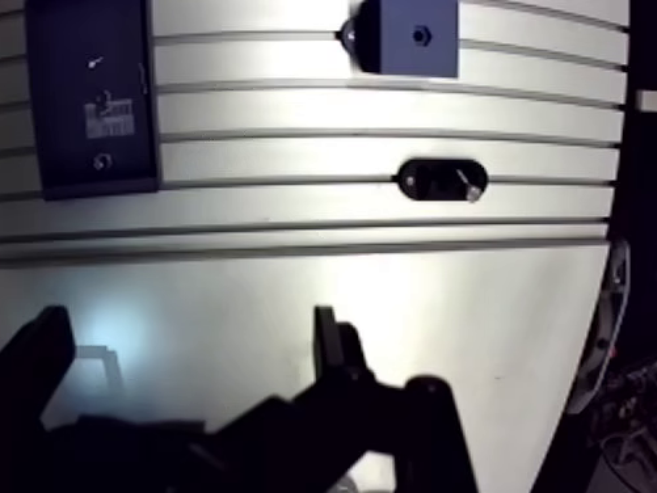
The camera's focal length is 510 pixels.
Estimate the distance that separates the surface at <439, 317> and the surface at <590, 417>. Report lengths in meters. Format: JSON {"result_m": 1.904}
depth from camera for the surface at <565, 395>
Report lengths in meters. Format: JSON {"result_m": 0.684}
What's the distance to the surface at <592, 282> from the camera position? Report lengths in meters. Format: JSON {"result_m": 0.613}
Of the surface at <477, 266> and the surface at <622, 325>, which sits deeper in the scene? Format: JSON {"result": "surface at <622, 325>"}
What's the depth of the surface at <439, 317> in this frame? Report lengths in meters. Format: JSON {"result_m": 0.594}
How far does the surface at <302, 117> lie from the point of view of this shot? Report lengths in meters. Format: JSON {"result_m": 0.494}
